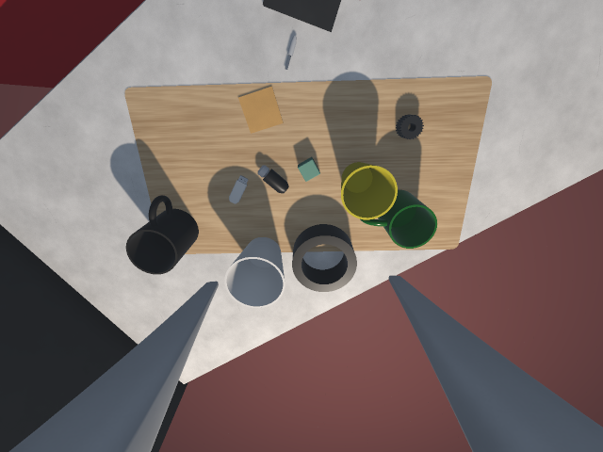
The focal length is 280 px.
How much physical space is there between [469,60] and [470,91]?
40mm

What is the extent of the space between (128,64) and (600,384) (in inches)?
103.65

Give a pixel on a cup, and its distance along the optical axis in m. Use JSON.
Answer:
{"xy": [367, 190], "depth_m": 0.454}

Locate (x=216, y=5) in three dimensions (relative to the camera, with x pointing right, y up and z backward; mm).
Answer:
(-112, 290, -371)

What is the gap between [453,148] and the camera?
437mm

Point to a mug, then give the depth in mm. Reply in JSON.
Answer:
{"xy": [408, 222], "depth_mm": 480}

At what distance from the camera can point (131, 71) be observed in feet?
1.320

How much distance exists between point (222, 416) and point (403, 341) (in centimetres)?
124.2

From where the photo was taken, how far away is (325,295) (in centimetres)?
54.6

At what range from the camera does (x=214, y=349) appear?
0.603 metres

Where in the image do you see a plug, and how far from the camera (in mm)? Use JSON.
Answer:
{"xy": [273, 179], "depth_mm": 436}

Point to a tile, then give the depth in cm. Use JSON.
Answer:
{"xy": [261, 109], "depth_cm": 41.7}

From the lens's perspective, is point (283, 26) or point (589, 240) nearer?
point (283, 26)

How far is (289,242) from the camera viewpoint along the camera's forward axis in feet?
1.648

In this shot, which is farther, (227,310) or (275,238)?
(227,310)

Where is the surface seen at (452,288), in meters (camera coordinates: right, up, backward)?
(0.757, -0.313, -1.416)

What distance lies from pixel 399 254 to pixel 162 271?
0.395 m

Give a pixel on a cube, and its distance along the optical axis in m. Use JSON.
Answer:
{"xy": [308, 169], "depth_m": 0.426}

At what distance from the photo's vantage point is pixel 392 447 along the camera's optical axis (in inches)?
75.26

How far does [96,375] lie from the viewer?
50.6 centimetres

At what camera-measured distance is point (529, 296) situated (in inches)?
56.21

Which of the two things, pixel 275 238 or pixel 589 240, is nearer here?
pixel 275 238
